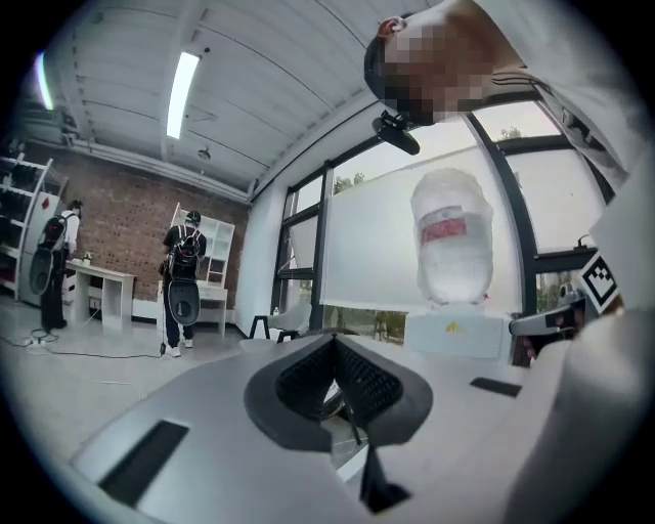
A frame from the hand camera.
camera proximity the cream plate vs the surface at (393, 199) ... no cream plate in this image
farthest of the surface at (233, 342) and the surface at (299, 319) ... surface at (233, 342)
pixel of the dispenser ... (454, 333)
